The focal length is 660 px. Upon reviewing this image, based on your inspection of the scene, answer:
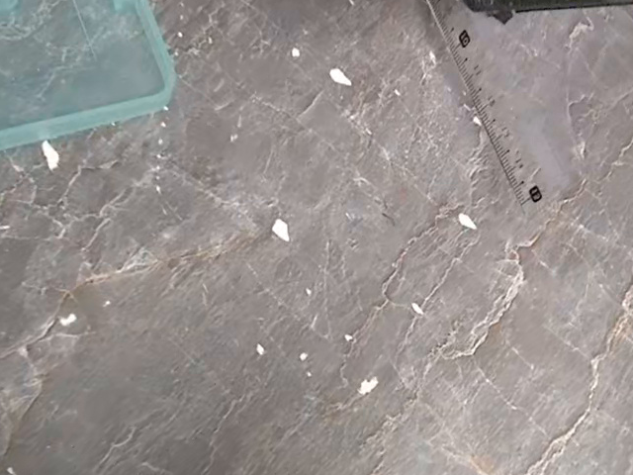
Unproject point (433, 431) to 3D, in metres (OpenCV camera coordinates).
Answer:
(0.034, 0.052, 0.182)

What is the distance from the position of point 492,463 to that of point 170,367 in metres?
0.094

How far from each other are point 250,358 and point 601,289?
0.117m

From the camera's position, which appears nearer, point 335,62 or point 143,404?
point 143,404

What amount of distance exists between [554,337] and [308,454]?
3.39 inches

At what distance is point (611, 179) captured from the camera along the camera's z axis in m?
0.226

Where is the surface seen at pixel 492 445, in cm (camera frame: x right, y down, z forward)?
(5.2, 5.7, 18.6)

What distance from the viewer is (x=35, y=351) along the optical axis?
163 millimetres

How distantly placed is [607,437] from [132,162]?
15.9 centimetres

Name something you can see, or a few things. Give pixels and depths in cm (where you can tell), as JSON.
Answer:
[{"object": "clear ruler", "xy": [492, 75]}, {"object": "dark worktop", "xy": [339, 396], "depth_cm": 17.8}]

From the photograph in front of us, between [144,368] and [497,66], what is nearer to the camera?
[144,368]

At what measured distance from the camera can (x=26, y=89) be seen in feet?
0.598

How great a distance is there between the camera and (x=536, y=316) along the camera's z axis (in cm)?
20.2

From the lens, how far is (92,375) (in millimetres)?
165

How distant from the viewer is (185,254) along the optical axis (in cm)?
18.0

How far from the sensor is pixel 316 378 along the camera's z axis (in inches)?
7.02

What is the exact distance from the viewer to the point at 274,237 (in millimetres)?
188

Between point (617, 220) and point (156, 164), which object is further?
point (617, 220)
